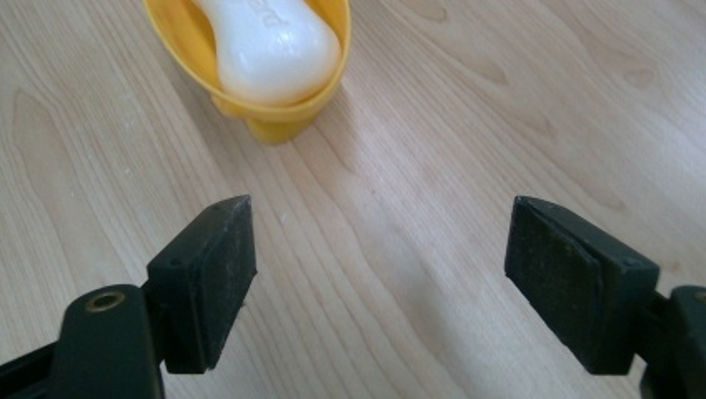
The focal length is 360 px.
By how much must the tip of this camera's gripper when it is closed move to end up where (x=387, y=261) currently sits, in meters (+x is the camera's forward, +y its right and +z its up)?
(0.054, 0.007, -0.022)

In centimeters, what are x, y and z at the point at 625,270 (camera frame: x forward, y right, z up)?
(6.4, 4.9, -1.3)

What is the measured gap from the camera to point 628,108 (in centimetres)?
18.1

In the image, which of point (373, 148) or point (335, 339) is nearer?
point (335, 339)

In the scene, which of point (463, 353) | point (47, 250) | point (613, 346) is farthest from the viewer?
point (47, 250)

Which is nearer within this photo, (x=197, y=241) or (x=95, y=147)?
(x=197, y=241)

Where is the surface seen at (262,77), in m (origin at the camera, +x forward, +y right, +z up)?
(0.137, -0.034, 0.046)

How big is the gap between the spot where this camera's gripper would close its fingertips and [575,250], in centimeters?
5.4

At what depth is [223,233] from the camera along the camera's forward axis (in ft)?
0.262

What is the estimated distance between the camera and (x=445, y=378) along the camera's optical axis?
0.495 feet

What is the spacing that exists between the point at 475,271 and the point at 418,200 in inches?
1.63

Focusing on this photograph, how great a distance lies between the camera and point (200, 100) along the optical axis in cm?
19.4

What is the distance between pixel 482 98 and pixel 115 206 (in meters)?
0.194

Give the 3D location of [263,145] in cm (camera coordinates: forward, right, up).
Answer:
(18.5, -4.5, 2.7)

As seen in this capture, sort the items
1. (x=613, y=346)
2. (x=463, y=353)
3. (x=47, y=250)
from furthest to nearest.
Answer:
(x=47, y=250)
(x=463, y=353)
(x=613, y=346)

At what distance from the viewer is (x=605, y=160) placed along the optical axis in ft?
0.571

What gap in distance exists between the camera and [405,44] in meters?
0.198

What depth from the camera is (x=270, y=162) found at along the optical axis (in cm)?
18.3

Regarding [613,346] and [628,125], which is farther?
[628,125]

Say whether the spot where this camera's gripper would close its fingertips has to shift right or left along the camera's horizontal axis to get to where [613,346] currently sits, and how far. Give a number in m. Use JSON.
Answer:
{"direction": "right", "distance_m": 0.041}

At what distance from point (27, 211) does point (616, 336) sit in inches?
9.55

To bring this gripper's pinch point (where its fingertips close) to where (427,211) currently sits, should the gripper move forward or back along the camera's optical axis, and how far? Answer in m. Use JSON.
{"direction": "forward", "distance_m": 0.059}

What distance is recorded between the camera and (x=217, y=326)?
2.94 inches

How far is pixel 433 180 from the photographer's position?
176 mm

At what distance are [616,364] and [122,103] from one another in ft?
0.764

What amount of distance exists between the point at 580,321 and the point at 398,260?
0.096 m

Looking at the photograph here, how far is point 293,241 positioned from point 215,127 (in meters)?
0.075
